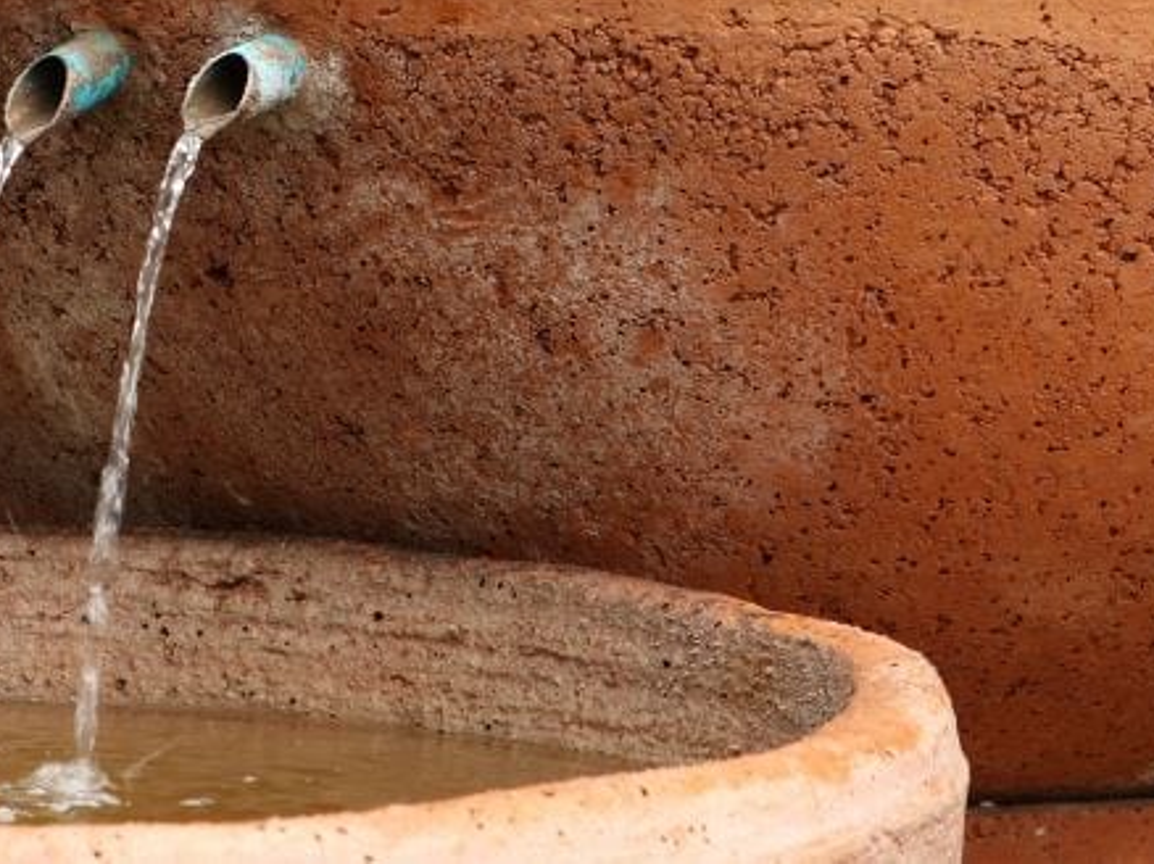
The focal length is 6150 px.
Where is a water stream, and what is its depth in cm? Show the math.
Location: (111, 507)
Opposite edges: (64, 807), (191, 127)
Size in the image = sqrt((191 - 64)^2 + (807 - 127)^2) = 692 px
Actual size ≈ 23.0 cm
Distance = focal length * actual size / size in the image = 6150 * 23.0 / 692 = 204.4 cm
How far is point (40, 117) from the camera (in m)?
2.01
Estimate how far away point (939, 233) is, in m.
1.98
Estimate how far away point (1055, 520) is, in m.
2.04
